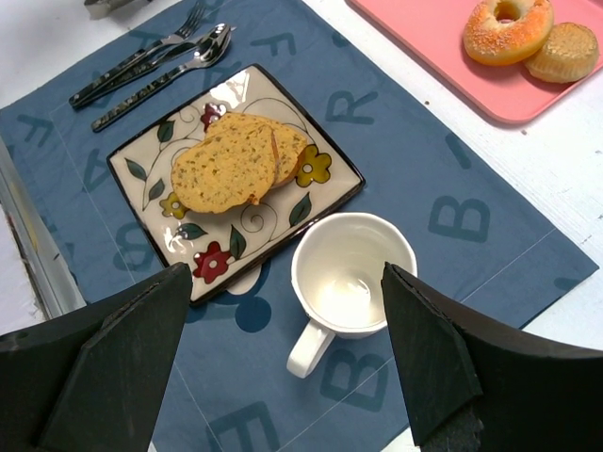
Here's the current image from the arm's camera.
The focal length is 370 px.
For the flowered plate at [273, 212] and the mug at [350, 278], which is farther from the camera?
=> the flowered plate
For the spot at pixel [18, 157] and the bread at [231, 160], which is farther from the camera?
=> the spot at pixel [18, 157]
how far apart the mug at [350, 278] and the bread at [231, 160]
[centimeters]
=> 15.7 cm
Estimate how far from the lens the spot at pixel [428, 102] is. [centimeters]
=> 42.0 cm
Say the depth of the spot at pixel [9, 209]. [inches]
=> 16.8 in
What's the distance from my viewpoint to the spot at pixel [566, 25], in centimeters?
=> 39.1 cm
